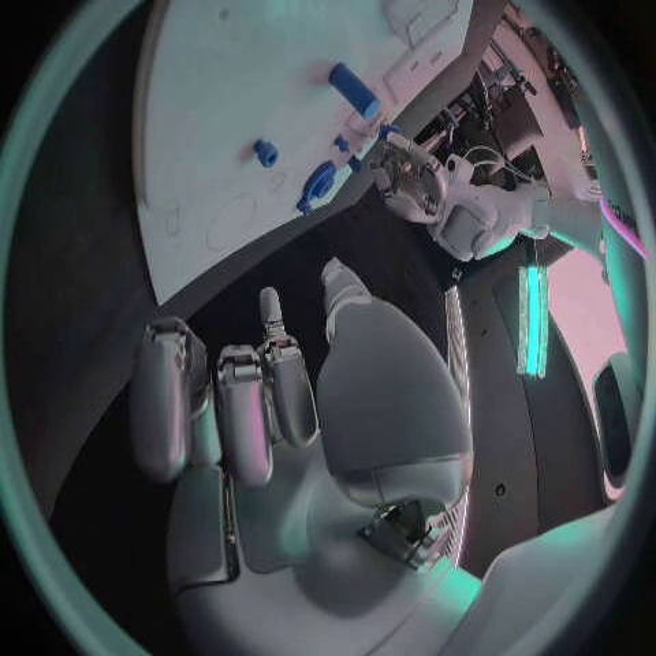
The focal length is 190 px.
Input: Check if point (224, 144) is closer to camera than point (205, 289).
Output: Yes
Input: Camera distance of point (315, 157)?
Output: 19.5 cm
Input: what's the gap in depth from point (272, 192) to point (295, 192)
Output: 4.6 cm
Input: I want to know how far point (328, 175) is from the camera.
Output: 23.7 cm
